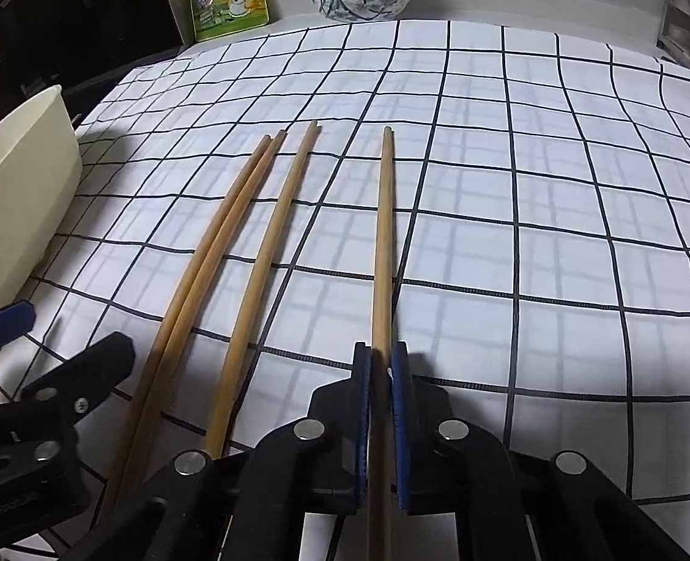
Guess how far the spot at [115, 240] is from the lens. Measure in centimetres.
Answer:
About 19.9 centimetres.
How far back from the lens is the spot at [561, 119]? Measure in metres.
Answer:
About 0.196 metres.
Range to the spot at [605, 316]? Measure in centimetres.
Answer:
About 12.0 centimetres.
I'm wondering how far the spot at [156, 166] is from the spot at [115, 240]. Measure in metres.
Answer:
About 0.070 metres.
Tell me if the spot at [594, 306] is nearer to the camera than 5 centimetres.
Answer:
Nope.
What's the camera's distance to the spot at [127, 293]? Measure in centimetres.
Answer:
About 17.1 centimetres.
